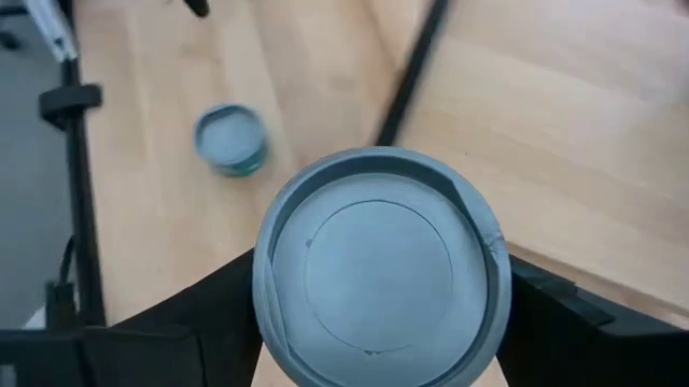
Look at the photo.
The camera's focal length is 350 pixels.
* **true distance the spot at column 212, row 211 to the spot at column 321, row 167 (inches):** 10.2
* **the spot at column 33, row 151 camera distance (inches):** 13.9
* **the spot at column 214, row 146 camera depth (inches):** 12.7
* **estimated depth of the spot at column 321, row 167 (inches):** 3.9
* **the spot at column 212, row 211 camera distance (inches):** 13.0
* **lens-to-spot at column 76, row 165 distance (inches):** 13.4
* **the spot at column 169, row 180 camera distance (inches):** 13.3
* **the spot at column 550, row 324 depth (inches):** 2.7
